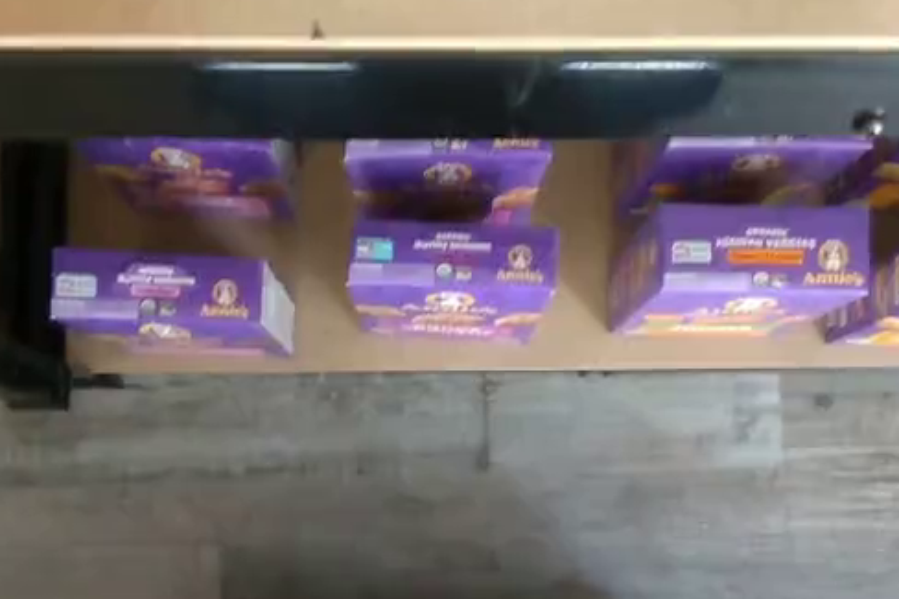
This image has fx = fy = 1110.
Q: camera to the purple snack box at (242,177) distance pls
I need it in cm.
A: Approx. 81.7 cm
